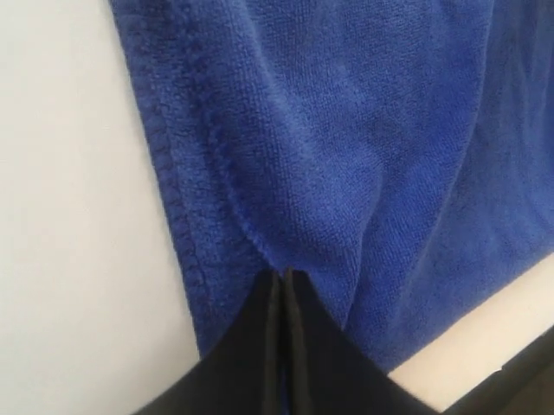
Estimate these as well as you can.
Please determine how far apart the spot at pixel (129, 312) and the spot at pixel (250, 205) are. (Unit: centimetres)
4.4 centimeters
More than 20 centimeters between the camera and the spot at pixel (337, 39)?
no
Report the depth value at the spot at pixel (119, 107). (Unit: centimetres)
11.0 centimeters
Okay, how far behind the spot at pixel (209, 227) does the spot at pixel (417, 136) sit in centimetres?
4.6 centimeters
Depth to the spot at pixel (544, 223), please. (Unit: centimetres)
22.6 centimeters
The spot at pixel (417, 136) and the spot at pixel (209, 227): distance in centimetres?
9.4 centimeters
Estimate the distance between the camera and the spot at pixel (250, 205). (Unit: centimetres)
12.8 centimeters
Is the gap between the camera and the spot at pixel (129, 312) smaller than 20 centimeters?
yes
